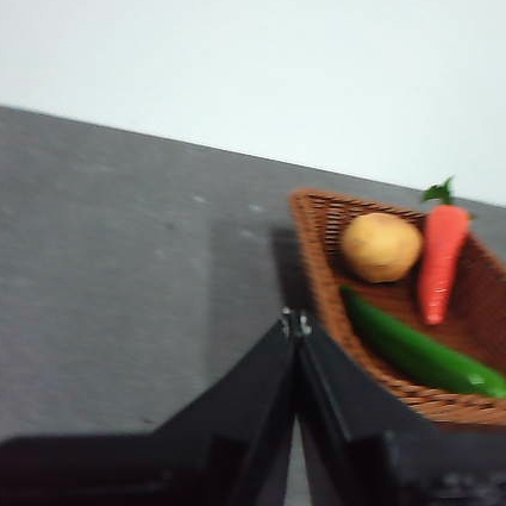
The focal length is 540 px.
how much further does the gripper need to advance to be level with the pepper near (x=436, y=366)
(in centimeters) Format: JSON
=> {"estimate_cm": 19.0}
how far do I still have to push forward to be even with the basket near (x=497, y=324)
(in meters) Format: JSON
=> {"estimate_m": 0.269}
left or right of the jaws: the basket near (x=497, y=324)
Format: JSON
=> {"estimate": "right"}
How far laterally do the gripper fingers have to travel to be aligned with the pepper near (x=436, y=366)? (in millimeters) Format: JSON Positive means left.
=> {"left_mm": -94}
